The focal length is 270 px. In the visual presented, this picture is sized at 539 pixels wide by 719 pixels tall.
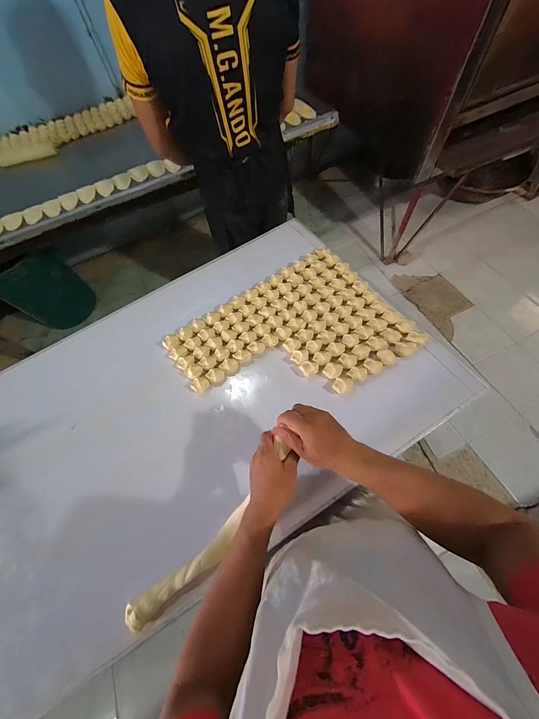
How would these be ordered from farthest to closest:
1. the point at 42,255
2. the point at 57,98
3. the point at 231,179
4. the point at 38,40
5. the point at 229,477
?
the point at 42,255 → the point at 57,98 → the point at 38,40 → the point at 231,179 → the point at 229,477

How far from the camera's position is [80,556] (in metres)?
0.60

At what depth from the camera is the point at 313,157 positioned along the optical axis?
2310mm

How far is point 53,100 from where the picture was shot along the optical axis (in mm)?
1453

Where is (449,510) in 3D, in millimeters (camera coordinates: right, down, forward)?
(242, 203, 356)

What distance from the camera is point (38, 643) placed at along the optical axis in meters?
0.53

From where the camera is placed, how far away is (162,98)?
2.498ft

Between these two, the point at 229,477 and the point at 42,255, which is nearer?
the point at 229,477

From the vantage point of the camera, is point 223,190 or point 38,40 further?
point 38,40

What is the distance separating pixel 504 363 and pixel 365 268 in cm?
103.7

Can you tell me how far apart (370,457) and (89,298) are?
2457 mm

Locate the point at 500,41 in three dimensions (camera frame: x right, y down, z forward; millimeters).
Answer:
(883, -1214, 1012)

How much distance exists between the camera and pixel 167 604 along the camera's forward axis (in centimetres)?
50.7

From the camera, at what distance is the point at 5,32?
1224mm

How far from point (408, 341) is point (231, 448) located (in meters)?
0.52

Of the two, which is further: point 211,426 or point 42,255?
point 42,255

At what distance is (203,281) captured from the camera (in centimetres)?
100.1

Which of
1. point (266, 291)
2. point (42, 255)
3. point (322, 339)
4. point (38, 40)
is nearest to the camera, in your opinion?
point (322, 339)

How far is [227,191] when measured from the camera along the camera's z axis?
3.304 feet

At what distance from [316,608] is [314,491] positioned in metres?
0.37

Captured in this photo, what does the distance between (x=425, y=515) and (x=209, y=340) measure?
0.61 metres

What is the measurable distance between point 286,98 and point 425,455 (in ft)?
5.21

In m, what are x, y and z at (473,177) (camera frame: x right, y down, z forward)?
(1.456, -1.298, 1.898)
